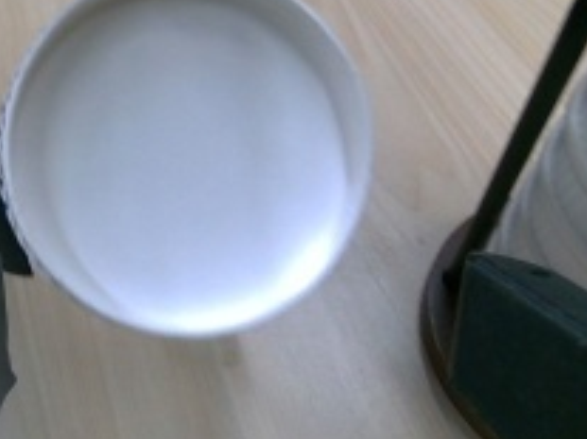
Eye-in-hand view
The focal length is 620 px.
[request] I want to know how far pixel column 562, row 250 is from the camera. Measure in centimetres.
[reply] The depth is 15.7 centimetres.
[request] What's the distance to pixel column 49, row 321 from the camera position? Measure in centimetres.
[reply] About 21.0 centimetres.
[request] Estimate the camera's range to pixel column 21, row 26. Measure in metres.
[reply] Roughly 0.313 metres from the viewpoint.
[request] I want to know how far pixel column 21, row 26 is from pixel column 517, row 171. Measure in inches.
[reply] approx 10.3 inches
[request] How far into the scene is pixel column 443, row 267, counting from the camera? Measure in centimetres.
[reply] Depth: 22.0 centimetres.
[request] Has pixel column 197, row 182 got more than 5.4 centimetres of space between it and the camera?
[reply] Yes
